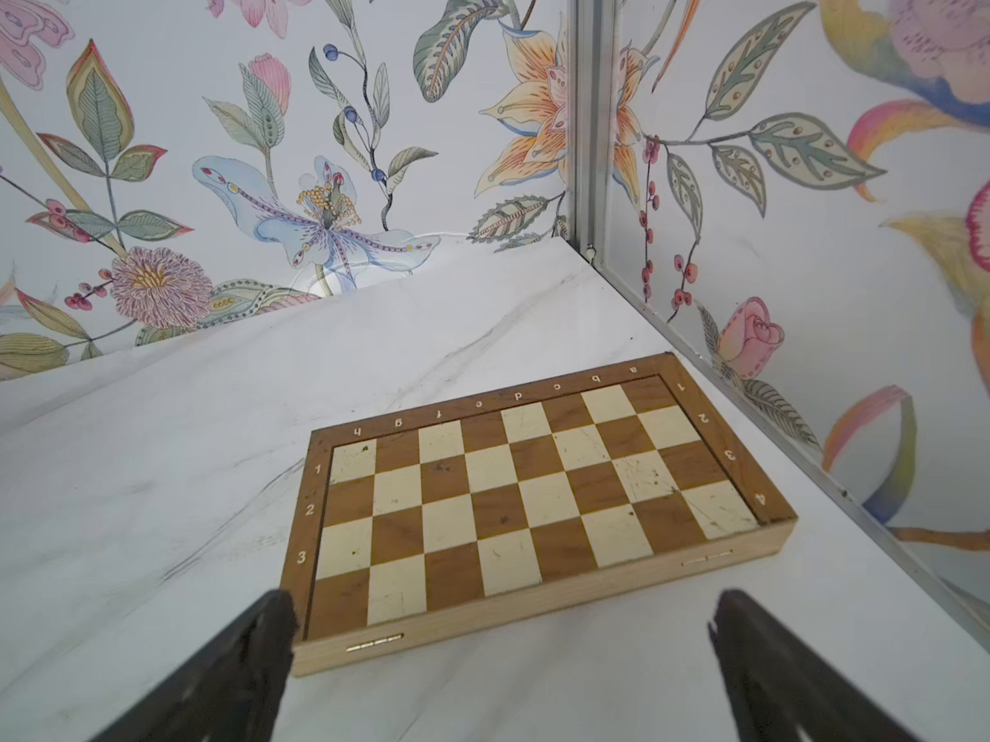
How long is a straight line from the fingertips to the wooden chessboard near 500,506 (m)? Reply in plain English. Looks like 0.127 metres.
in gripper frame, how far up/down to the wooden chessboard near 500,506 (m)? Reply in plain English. You'd move 0.069 metres down.
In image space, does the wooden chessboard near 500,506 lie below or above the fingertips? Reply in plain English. In the image, the wooden chessboard near 500,506 is above the fingertips.
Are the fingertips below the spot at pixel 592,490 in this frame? Yes.
